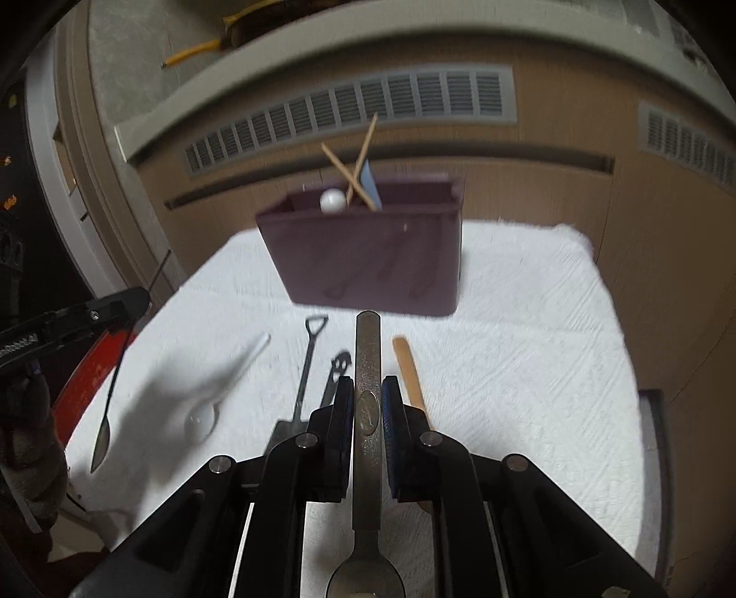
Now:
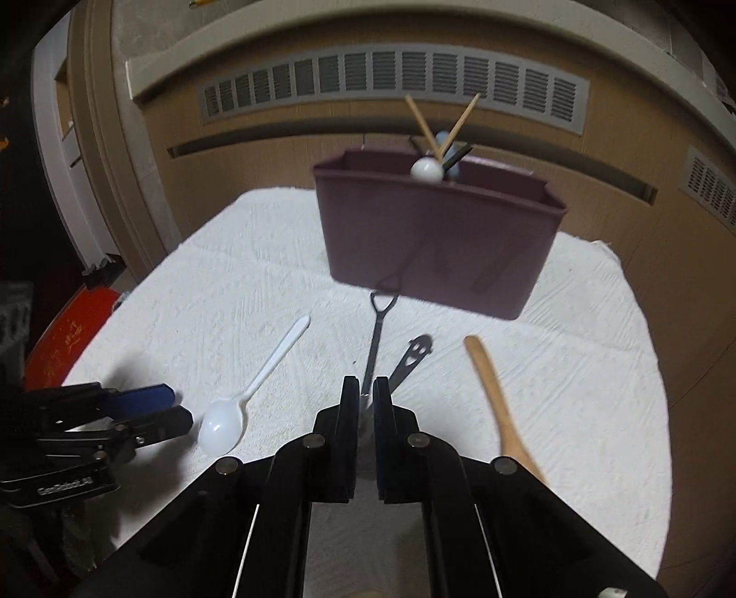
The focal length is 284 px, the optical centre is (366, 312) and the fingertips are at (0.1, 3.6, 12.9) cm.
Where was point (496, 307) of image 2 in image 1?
[431, 308]
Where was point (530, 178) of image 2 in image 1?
[441, 182]
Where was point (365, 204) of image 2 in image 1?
[295, 238]
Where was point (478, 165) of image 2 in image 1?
[390, 185]
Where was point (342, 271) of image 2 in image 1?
[298, 295]
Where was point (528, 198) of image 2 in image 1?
[438, 203]
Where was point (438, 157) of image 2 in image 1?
[353, 185]
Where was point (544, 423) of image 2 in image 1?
[464, 412]
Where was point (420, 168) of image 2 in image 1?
[326, 201]
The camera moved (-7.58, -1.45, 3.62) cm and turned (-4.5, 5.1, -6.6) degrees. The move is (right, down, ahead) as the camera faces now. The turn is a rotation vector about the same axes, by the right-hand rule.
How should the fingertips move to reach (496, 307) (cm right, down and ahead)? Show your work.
Match in image 1: (431, 308)
Lens distortion: too large to triangulate
Depth ≈ 21.4 cm
Right of the camera ≈ 10.6 cm
Down from the camera ≈ -0.4 cm
Offset = (right, down, depth) − fingertips = (10.6, -0.4, 21.4) − (0.1, 3.6, 12.9) = (10.5, -4.0, 8.5) cm
Is that point where the fingertips would close? no
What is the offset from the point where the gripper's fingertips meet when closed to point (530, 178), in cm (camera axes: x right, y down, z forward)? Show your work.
Match in image 1: (441, 182)
Lens distortion: too large to triangulate
Depth ≈ 19.2 cm
Right of the camera ≈ 13.9 cm
Down from the camera ≈ -11.4 cm
Offset = (right, down, depth) − fingertips = (13.9, -11.4, 19.2) − (0.1, 3.6, 12.9) = (13.8, -15.0, 6.3) cm
Is that point where the fingertips would close? no
